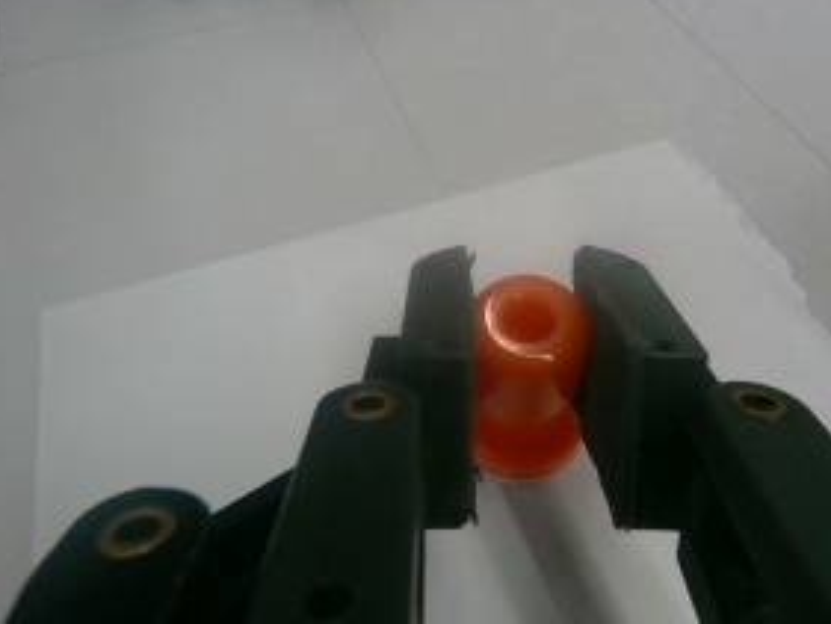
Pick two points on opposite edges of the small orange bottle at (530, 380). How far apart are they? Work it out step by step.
Real size: about 2.9 cm
Edges: (530, 276), (530, 477)
Apparent size = 477 - 276 = 201 px
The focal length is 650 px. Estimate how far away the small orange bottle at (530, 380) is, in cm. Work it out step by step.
Distance = focal length * real size / apparent size = 650 * 2.9 / 201 = 9.4 cm
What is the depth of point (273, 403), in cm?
12.0
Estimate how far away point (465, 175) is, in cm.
15.7
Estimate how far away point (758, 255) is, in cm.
14.1
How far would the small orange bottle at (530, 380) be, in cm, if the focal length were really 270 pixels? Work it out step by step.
Distance = focal length * real size / apparent size = 270 * 2.9 / 201 = 3.9 cm
